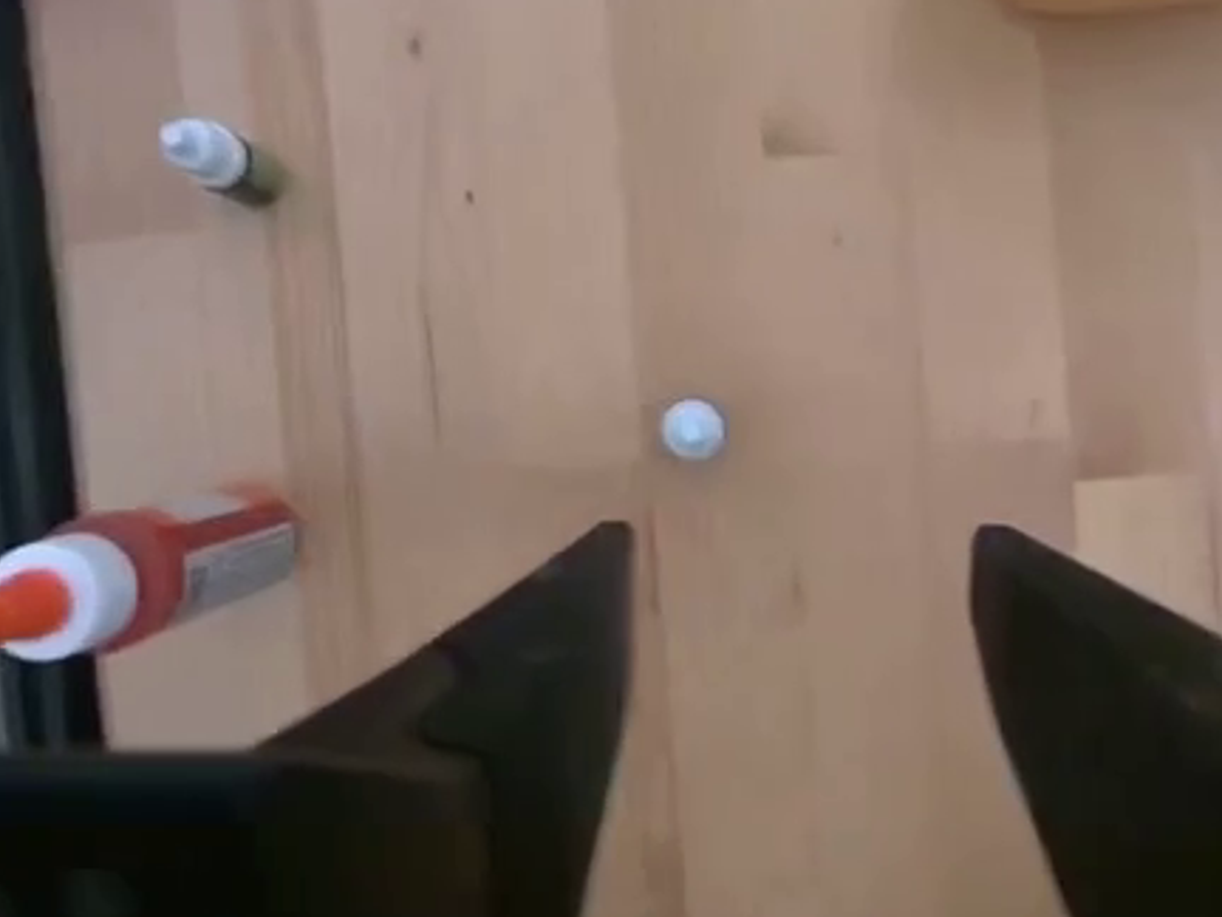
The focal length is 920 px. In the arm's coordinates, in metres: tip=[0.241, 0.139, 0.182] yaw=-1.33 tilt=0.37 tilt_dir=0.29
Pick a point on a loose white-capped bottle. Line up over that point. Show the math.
Loose white-capped bottle: at (694, 428)
Going straight down, the gripper lands at: (772, 487)
Offset right in the picture ~ -0.024 m
Offset up in the picture ~ 0.019 m
Picture right, in the arm's axes = (cos(yaw), sin(yaw)) = (cos(-1.33), sin(-1.33)) = (0.238, -0.971)
Picture up, in the arm's axes = (-sin(yaw), cos(yaw)) = (0.971, 0.238)
Move = offset right * picture right + offset up * picture up = -0.024 * (0.238, -0.971) + 0.019 * (0.971, 0.238) = (0.013, 0.028) m
Goal = tip + move = (0.241, 0.139) + (0.013, 0.028) = (0.254, 0.167) m
Distance to move = sqrt(0.013**2 + 0.028**2) = 0.031 m
Lined up before the move (within 0.02 m)? 0.031 >= 0.02, so no
